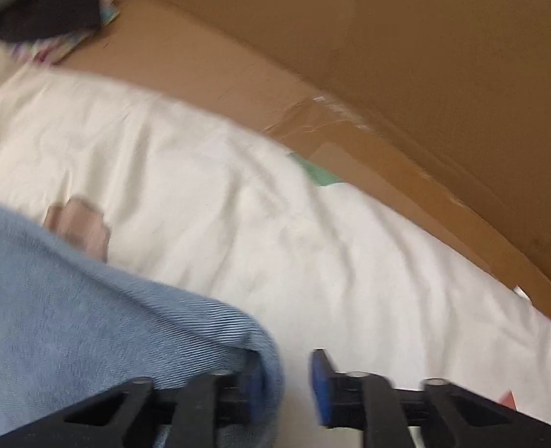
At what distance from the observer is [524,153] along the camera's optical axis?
0.179 m

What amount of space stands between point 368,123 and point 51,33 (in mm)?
348

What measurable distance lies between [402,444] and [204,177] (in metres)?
0.201

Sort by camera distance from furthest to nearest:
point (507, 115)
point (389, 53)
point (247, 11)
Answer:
point (247, 11) > point (389, 53) > point (507, 115)

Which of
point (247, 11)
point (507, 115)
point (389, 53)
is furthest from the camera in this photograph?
point (247, 11)

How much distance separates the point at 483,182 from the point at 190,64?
10.28 inches

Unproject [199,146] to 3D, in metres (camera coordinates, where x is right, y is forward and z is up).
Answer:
(-0.051, 0.243, 0.053)

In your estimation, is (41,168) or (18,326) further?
(41,168)

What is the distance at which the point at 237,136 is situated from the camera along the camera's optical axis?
9.82 inches

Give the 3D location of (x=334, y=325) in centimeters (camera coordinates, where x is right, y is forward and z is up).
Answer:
(3.2, 19.3, -5.5)

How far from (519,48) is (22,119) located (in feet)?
1.201

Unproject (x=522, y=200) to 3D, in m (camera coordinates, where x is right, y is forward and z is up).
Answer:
(0.158, 0.198, 0.021)

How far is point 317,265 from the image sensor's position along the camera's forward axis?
208mm

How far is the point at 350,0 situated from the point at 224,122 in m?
0.125

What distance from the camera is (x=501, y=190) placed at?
0.209 m

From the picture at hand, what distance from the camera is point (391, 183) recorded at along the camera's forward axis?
0.250 meters

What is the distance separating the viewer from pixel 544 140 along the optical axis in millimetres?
162

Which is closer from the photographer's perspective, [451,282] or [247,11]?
[451,282]

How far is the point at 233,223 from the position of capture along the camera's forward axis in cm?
21.9

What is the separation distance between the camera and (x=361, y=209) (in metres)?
0.225

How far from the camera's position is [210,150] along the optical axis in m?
0.241

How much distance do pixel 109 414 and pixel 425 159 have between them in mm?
250

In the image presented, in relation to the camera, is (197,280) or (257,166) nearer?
(197,280)
